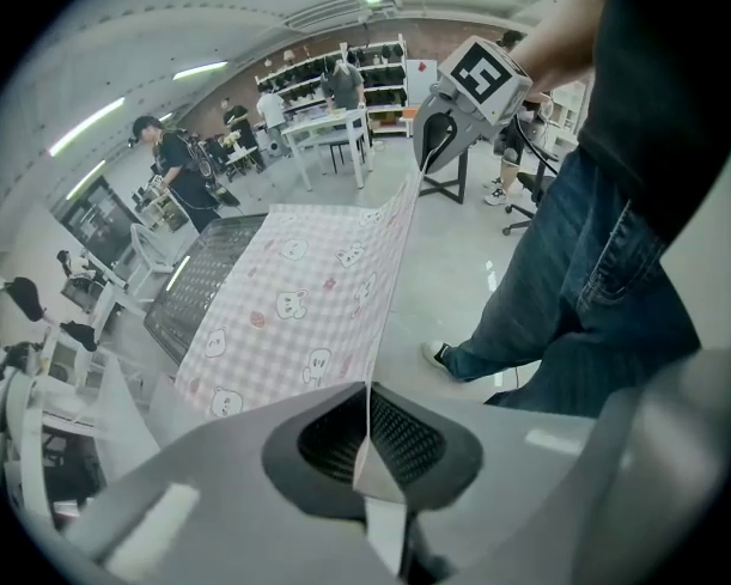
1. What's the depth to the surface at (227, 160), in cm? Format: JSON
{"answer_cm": 187}
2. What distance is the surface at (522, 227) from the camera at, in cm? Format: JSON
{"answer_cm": 129}
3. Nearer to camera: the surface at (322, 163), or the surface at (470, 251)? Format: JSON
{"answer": "surface at (470, 251)"}
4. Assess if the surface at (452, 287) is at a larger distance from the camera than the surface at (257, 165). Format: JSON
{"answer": false}
